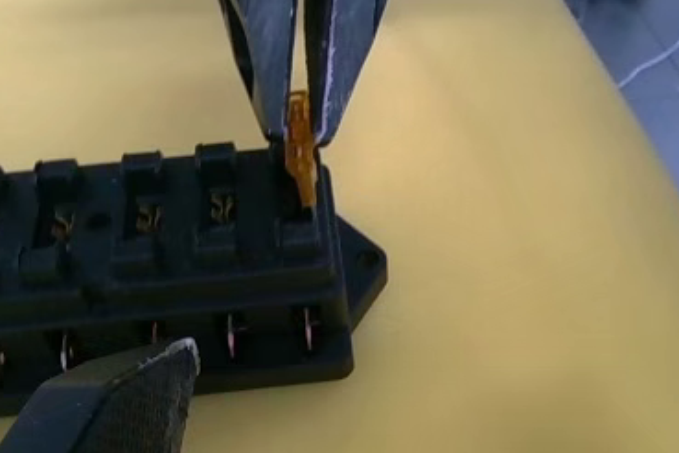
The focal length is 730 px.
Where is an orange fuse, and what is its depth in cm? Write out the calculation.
Pixel: (297, 151)
Edge pixels: (300, 89), (300, 203)
Apparent span = 203 - 89 = 114 px
Physical span ≈ 2.0 cm
Depth = focal length × physical span / apparent span = 730 × 2.0 / 114 = 12.8 cm
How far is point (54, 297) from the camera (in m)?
0.126
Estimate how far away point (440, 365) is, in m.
0.143
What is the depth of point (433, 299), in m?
0.154
